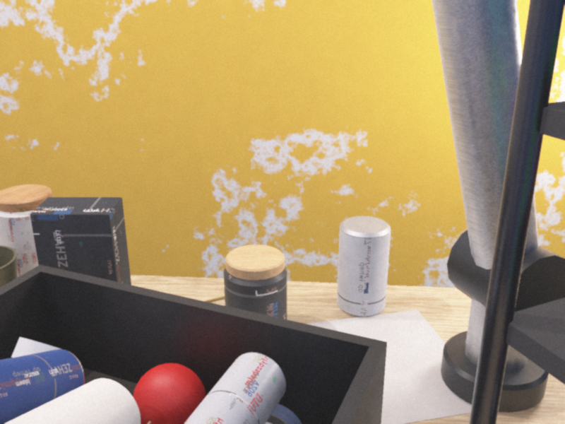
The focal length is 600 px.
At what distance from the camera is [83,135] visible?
1.13 metres

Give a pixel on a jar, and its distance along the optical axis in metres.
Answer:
[256, 280], 0.707 metres

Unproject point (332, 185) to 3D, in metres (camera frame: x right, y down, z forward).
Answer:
(0.095, -0.050, 1.123)

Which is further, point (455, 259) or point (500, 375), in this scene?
point (455, 259)

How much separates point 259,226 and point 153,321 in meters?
0.56

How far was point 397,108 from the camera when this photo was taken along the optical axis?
1.06m

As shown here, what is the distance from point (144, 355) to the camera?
64.7cm

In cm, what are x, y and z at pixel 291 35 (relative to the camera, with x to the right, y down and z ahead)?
(1.5, -30.3, 102.9)

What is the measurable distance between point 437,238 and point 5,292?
2.571 ft

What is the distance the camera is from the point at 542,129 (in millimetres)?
396

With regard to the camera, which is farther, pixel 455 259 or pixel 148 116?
pixel 148 116

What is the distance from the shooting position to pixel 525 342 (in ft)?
1.45

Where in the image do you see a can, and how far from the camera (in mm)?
(363, 266), 767 mm

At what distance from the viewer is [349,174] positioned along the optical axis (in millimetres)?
1112

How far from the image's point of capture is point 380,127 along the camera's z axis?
1075mm

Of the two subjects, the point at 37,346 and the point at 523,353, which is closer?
the point at 523,353

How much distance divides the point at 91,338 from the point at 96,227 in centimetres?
13.6

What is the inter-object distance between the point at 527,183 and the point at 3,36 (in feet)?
3.23

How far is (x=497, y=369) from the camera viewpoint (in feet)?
1.53
